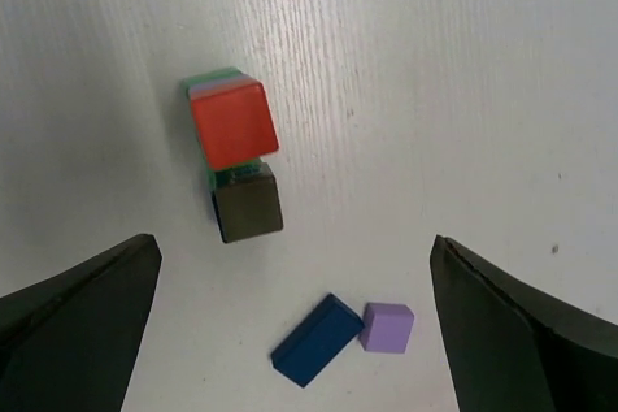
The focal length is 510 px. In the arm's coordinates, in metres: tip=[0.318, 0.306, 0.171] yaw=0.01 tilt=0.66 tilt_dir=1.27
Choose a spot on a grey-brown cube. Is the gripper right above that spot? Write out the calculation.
Grey-brown cube: pixel (249, 204)
Going straight down, the gripper lands at: (254, 171)
Error right in the picture ≈ -0.002 m
Error up in the picture ≈ -0.016 m
Picture right, in the arm's axes = (cos(yaw), sin(yaw)) = (cos(0.01), sin(0.01)) = (1.000, 0.010)
Picture up, in the arm's axes = (-sin(yaw), cos(yaw)) = (-0.010, 1.000)
Move = error right · picture right + error up · picture up = -0.002 · (1.000, 0.010) + (-0.016) · (-0.010, 1.000) = (-0.002, -0.016) m
Target = tip + move = (0.318, 0.306) + (-0.002, -0.016) = (0.316, 0.290) m
Distance to move = √((-0.002)² + (-0.016)²) = 0.016 m
Lined up (within 0.02 m)? 0.016 < 0.02, so yes
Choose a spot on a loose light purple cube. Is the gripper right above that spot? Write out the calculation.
Loose light purple cube: pixel (387, 328)
Going straight down, the gripper lands at: (254, 171)
Error right in the picture ≈ 0.091 m
Error up in the picture ≈ -0.121 m
Picture right, in the arm's axes = (cos(yaw), sin(yaw)) = (cos(0.01), sin(0.01)) = (1.000, 0.010)
Picture up, in the arm's axes = (-sin(yaw), cos(yaw)) = (-0.010, 1.000)
Move = error right · picture right + error up · picture up = 0.091 · (1.000, 0.010) + (-0.121) · (-0.010, 1.000) = (0.092, -0.120) m
Target = tip + move = (0.318, 0.306) + (0.092, -0.120) = (0.410, 0.186) m
Distance to move = √(0.092² + (-0.120)²) = 0.151 m
Lined up (within 0.02 m)? 0.151 ≥ 0.02, so no
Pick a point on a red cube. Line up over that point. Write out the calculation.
Red cube: pixel (233, 121)
Going straight down, the gripper lands at: (254, 171)
Error right in the picture ≈ -0.012 m
Error up in the picture ≈ 0.028 m
Picture right, in the arm's axes = (cos(yaw), sin(yaw)) = (cos(0.01), sin(0.01)) = (1.000, 0.010)
Picture up, in the arm's axes = (-sin(yaw), cos(yaw)) = (-0.010, 1.000)
Move = error right · picture right + error up · picture up = -0.012 · (1.000, 0.010) + 0.028 · (-0.010, 1.000) = (-0.012, 0.028) m
Target = tip + move = (0.318, 0.306) + (-0.012, 0.028) = (0.306, 0.334) m
Distance to move = √((-0.012)² + 0.028²) = 0.030 m
Lined up before the move (within 0.02 m)? 0.030 ≥ 0.02, so no
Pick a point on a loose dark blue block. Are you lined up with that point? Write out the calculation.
Loose dark blue block: pixel (316, 341)
Going straight down, the gripper lands at: (254, 171)
Error right in the picture ≈ 0.043 m
Error up in the picture ≈ -0.124 m
Picture right, in the arm's axes = (cos(yaw), sin(yaw)) = (cos(0.01), sin(0.01)) = (1.000, 0.010)
Picture up, in the arm's axes = (-sin(yaw), cos(yaw)) = (-0.010, 1.000)
Move = error right · picture right + error up · picture up = 0.043 · (1.000, 0.010) + (-0.124) · (-0.010, 1.000) = (0.044, -0.124) m
Target = tip + move = (0.318, 0.306) + (0.044, -0.124) = (0.362, 0.182) m
Distance to move = √(0.044² + (-0.124)²) = 0.132 m
Lined up (within 0.02 m)? 0.132 ≥ 0.02, so no
